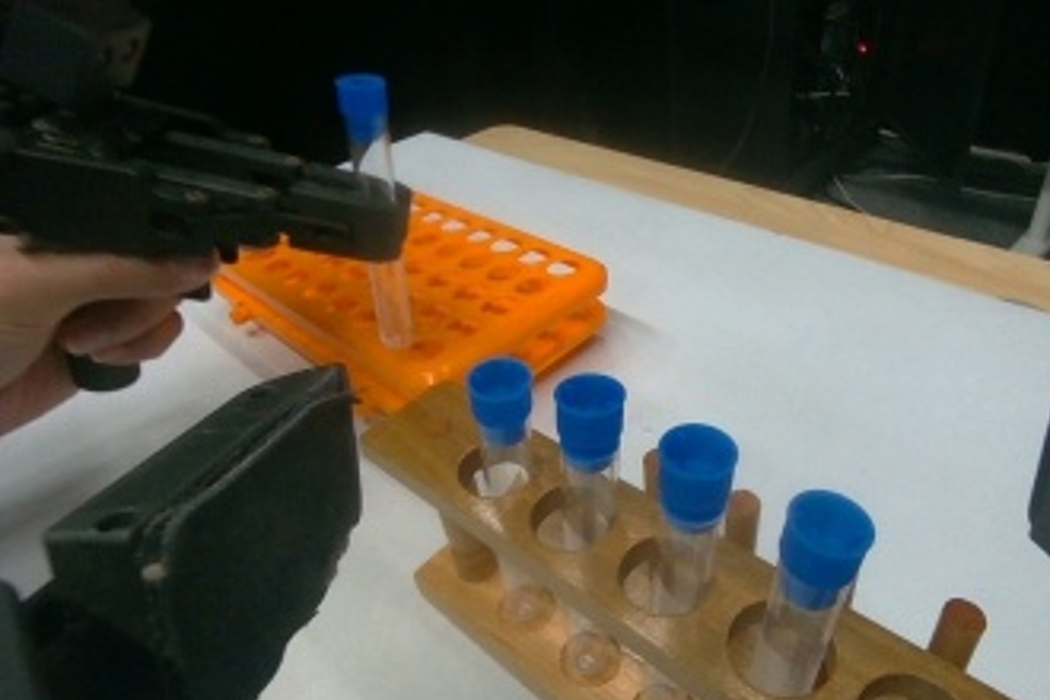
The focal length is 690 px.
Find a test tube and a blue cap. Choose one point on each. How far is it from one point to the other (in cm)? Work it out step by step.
Test tube: at (828, 526), depth ≈ 13.4 cm
Blue cap: at (695, 450), depth ≈ 14.6 cm
Difference in the image plane ≈ 2.8 cm
Depth difference = 14.6 − 13.4 = 1.2 cm
Distance = √(difference in the image plane² + depth difference²) = √(2.8² + 1.2²) = 3.0 cm
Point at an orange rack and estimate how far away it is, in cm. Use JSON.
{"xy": [504, 287], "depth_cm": 34.9}
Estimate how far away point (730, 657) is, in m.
0.15
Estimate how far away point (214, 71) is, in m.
1.09
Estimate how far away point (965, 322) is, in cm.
38.0
